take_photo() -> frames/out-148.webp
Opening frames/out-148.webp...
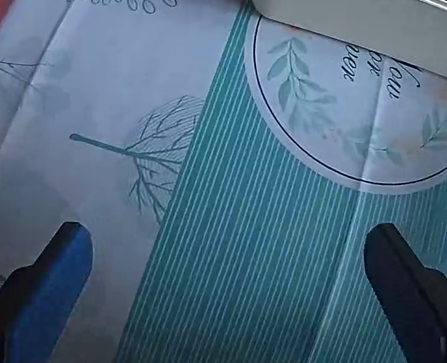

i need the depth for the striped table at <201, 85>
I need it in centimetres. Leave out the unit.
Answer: 28
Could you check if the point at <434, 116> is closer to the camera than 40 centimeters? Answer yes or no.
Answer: yes
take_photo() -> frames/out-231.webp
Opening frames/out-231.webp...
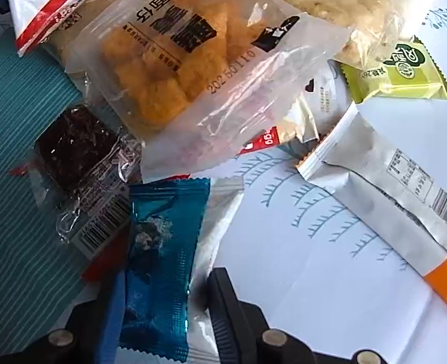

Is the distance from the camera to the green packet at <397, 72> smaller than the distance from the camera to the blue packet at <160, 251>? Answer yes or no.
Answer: no
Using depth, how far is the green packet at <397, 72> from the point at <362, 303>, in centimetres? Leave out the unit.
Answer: 13
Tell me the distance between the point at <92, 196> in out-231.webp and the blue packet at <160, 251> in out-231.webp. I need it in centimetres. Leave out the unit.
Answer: 6
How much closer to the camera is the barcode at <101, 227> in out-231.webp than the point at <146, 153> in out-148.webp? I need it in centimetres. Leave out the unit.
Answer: 12
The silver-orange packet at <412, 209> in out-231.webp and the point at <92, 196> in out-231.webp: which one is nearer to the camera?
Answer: silver-orange packet at <412, 209> in out-231.webp
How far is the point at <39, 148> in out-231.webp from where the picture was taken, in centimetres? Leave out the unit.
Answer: 15
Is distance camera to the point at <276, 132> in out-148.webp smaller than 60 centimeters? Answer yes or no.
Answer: yes
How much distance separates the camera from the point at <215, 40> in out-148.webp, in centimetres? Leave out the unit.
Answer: 28
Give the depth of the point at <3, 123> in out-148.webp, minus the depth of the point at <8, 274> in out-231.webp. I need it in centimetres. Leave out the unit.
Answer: 14
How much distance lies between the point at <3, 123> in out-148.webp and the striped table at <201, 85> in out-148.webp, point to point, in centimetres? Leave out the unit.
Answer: 16
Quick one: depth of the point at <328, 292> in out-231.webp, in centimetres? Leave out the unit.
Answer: 14
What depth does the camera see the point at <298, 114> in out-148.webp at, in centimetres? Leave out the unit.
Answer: 27
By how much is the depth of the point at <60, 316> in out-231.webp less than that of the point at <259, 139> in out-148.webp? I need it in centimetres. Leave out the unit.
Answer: 14
